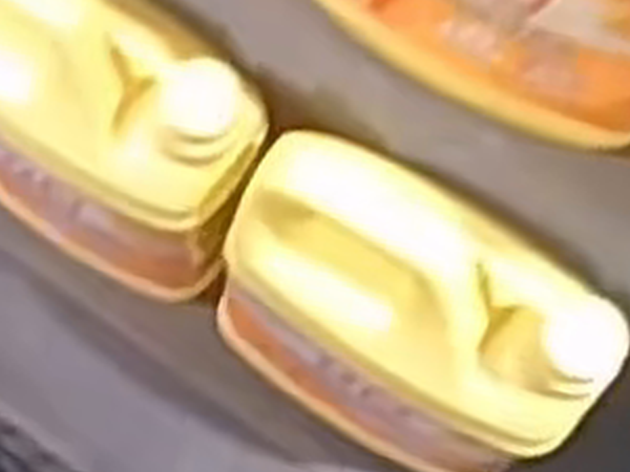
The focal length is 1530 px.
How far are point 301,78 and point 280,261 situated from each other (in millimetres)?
79

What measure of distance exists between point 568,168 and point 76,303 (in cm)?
26.4

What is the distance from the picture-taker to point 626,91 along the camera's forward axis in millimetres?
502

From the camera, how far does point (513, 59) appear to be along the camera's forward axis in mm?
502

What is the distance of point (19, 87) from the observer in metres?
0.574

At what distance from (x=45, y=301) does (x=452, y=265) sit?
0.261 meters

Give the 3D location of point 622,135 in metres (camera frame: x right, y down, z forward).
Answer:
(0.105, -0.035, 0.540)

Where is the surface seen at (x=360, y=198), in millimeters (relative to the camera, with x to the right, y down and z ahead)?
(16, -13, 546)

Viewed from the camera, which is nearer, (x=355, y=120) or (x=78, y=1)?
(x=78, y=1)

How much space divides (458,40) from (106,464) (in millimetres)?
317

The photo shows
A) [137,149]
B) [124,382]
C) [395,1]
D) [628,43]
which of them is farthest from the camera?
[124,382]

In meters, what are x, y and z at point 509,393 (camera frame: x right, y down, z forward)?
(0.068, 0.055, 0.555)

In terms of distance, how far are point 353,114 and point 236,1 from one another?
0.064m

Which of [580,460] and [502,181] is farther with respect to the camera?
[580,460]

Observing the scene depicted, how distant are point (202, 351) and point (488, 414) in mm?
207

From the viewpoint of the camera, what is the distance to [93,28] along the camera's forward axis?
54.8 centimetres

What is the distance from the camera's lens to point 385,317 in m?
0.556

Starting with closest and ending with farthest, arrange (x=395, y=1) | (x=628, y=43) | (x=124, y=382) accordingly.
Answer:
(x=628, y=43)
(x=395, y=1)
(x=124, y=382)

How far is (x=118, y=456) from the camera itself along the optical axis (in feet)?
2.395

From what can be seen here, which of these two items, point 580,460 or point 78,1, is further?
point 580,460

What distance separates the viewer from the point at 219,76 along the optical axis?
0.538m

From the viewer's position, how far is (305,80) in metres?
0.604

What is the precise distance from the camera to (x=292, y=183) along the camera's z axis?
1.806ft
